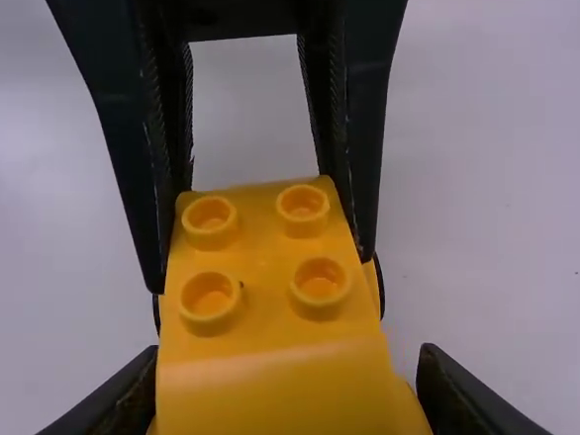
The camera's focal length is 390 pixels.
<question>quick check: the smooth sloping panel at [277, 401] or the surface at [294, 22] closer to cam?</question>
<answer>The smooth sloping panel at [277, 401].</answer>
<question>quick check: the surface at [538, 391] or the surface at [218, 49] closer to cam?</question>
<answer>The surface at [538, 391].</answer>
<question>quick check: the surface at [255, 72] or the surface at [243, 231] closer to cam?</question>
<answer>The surface at [243, 231].</answer>
